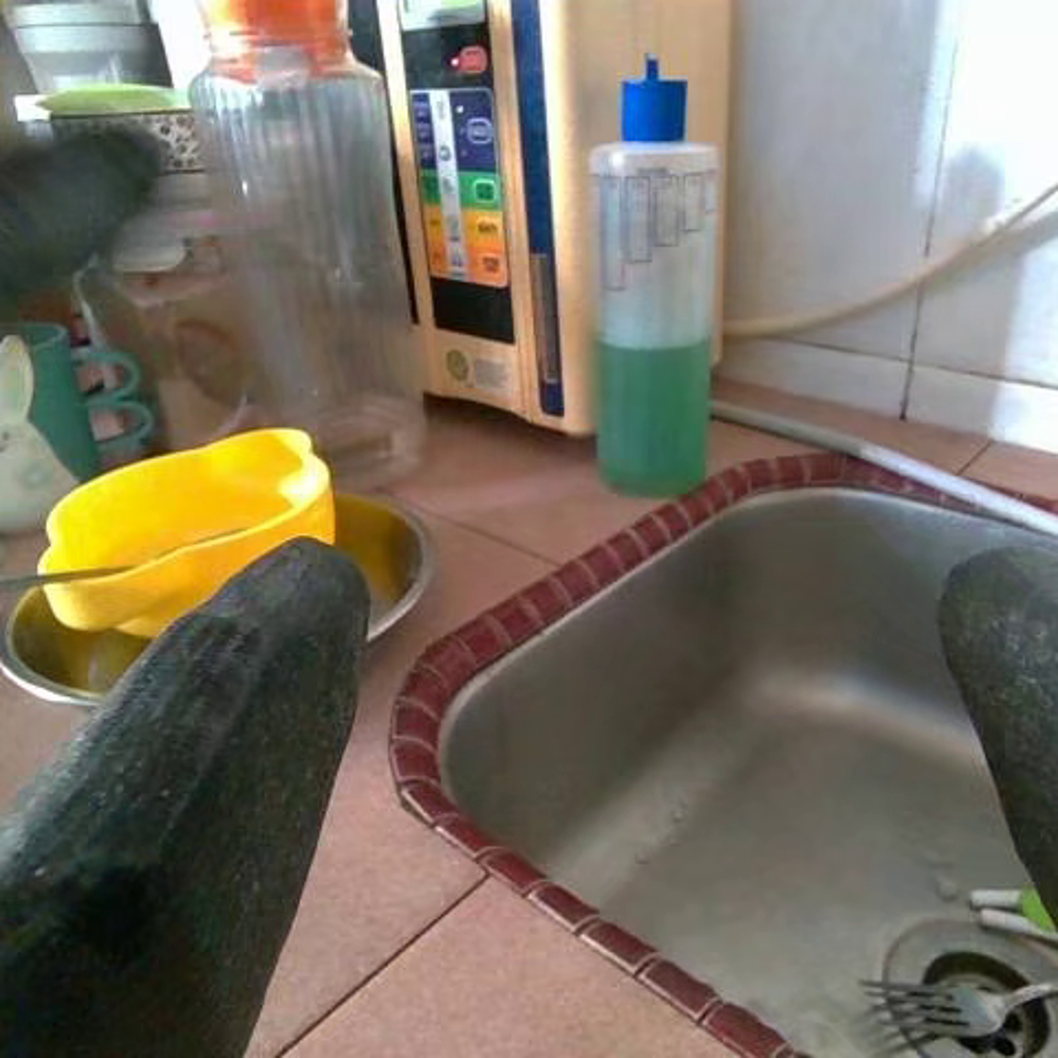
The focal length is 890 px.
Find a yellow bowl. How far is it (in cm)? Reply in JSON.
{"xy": [186, 519], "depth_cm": 39.2}
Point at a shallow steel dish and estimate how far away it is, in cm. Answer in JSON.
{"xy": [386, 556], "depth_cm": 38.6}
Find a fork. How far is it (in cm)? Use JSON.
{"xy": [937, 1006], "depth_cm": 37.8}
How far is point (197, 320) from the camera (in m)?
0.474
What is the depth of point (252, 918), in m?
0.071
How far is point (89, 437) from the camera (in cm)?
46.6
